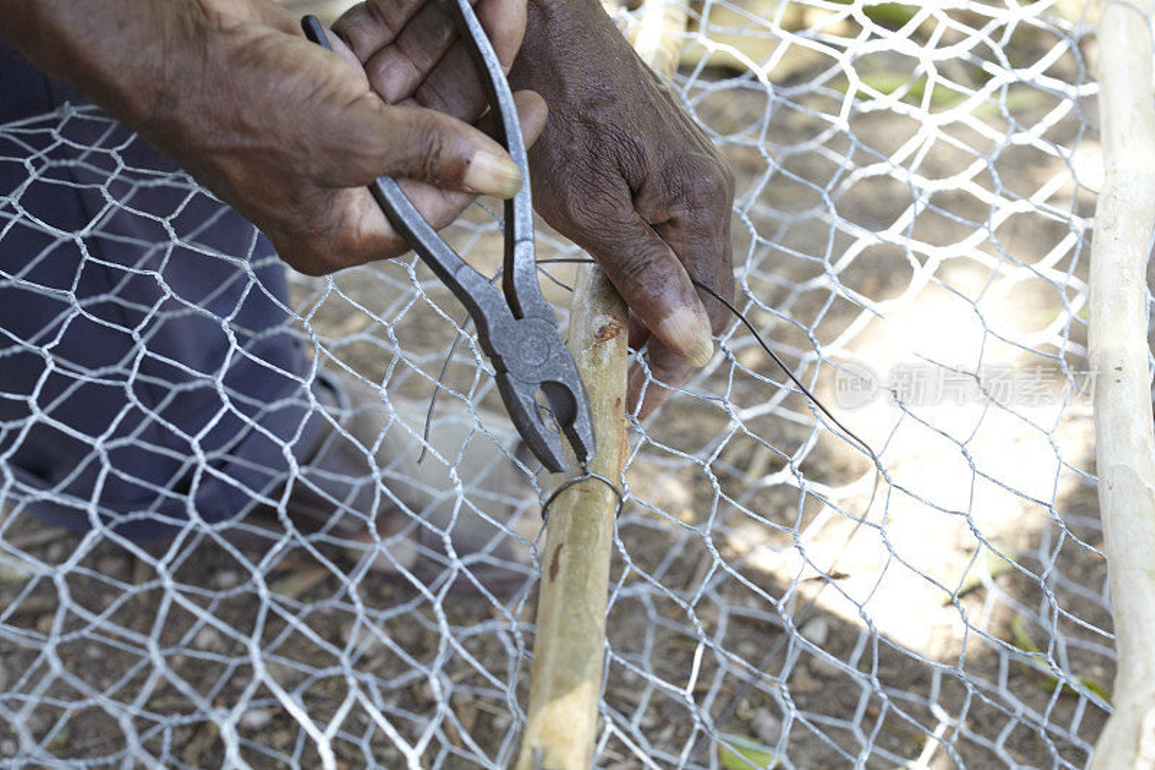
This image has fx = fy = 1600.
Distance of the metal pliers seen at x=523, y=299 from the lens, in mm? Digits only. 653
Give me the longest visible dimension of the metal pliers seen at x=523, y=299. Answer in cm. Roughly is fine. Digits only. 20
